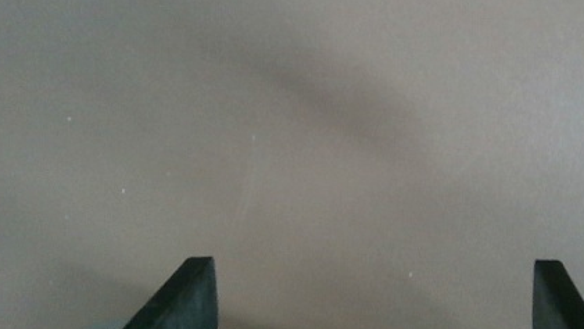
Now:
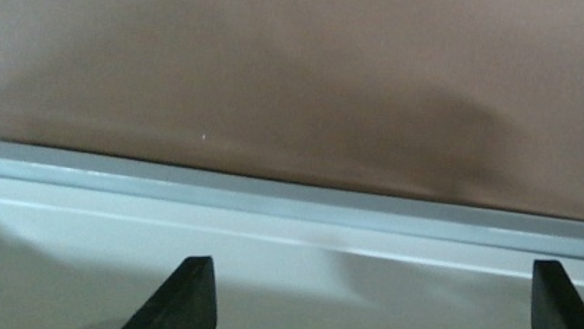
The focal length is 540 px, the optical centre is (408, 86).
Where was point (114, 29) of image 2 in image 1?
out of view
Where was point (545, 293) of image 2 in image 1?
on the gripper
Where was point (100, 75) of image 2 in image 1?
out of view
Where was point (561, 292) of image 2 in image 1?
on the gripper
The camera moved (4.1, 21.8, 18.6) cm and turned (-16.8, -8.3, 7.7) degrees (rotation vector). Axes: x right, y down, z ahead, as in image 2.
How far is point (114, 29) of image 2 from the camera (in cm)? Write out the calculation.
Match in image 1: out of view, so can't triangulate
Depth by eye: about 18.7 cm
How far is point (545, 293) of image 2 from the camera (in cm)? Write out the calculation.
Match in image 1: it moves with the camera, so can't triangulate
Depth by eye: about 13.7 cm
